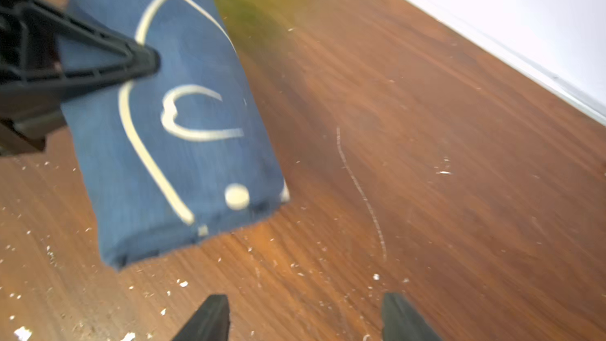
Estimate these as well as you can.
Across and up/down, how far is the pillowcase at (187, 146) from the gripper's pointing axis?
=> Left by 2.5 in; up by 0.8 in.
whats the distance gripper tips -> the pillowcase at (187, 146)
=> About 4.1 in.
